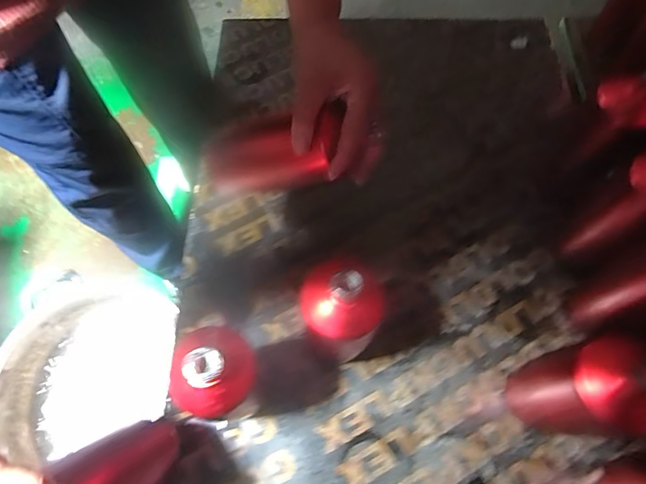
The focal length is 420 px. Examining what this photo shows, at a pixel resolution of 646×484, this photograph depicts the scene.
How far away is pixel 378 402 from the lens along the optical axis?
1.702 ft

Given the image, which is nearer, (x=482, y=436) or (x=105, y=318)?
(x=482, y=436)

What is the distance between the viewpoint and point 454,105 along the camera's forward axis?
71.6 cm

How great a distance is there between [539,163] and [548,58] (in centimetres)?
23.5

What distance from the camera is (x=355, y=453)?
49.5 centimetres

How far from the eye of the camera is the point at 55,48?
463 mm

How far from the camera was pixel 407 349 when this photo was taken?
54.4cm

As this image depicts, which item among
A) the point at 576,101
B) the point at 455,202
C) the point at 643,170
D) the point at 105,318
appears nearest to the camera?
the point at 643,170

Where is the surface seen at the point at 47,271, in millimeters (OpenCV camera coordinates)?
(-619, 66, 912)

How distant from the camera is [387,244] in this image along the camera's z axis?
1.944 feet

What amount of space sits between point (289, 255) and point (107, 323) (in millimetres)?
498

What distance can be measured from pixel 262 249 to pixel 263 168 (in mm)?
136

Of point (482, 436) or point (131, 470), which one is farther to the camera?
point (482, 436)

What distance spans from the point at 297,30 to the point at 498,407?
473mm

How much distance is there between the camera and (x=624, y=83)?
0.494 meters

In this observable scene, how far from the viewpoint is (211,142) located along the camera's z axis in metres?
0.645

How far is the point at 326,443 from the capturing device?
1.637ft

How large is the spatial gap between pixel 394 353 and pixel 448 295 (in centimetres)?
10.9

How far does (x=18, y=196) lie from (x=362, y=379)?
3.161 feet

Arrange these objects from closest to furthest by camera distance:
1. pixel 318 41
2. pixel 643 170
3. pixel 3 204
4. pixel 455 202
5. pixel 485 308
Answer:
1. pixel 318 41
2. pixel 643 170
3. pixel 485 308
4. pixel 455 202
5. pixel 3 204

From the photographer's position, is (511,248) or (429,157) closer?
(511,248)

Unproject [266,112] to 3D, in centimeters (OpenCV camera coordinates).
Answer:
(-9.5, -21.6, 70.0)

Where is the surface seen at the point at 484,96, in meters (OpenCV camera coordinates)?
(0.264, -0.240, 0.714)
